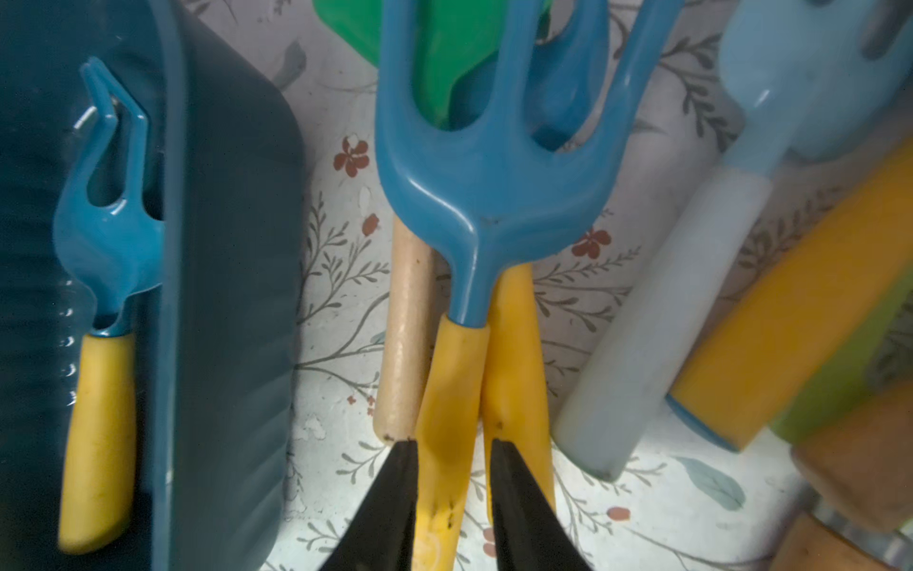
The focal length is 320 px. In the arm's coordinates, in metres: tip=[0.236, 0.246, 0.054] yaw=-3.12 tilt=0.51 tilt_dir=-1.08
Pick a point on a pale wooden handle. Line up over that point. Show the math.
Pale wooden handle: at (407, 346)
Going straight down, the gripper lands at: (458, 451)
Error right in the picture ≈ -0.022 m
Error up in the picture ≈ 0.027 m
Picture right, in the arm's axes = (cos(yaw), sin(yaw)) = (cos(-3.12), sin(-3.12)) = (-1.000, -0.022)
Picture up, in the arm's axes = (-sin(yaw), cos(yaw)) = (0.022, -1.000)
Move = error right · picture right + error up · picture up = -0.022 · (-1.000, -0.022) + 0.027 · (0.022, -1.000) = (0.023, -0.027) m
New position = tip + move = (0.236, 0.246) + (0.023, -0.027) = (0.259, 0.219) m
Distance to move = √(0.023² + (-0.027)²) = 0.035 m
Lined up already (within 0.02 m)? 0.035 ≥ 0.02, so no
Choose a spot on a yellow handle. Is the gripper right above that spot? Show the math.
Yellow handle: at (100, 465)
Going straight down, the gripper lands at: (458, 451)
Error right in the picture ≈ -0.172 m
Error up in the picture ≈ -0.031 m
Picture right, in the arm's axes = (cos(yaw), sin(yaw)) = (cos(-3.12), sin(-3.12)) = (-1.000, -0.022)
Picture up, in the arm's axes = (-sin(yaw), cos(yaw)) = (0.022, -1.000)
Move = error right · picture right + error up · picture up = -0.172 · (-1.000, -0.022) + (-0.031) · (0.022, -1.000) = (0.171, 0.035) m
New position = tip + move = (0.236, 0.246) + (0.171, 0.035) = (0.407, 0.281) m
Distance to move = √(0.171² + 0.035²) = 0.175 m
Lined up (within 0.02 m)? 0.175 ≥ 0.02, so no
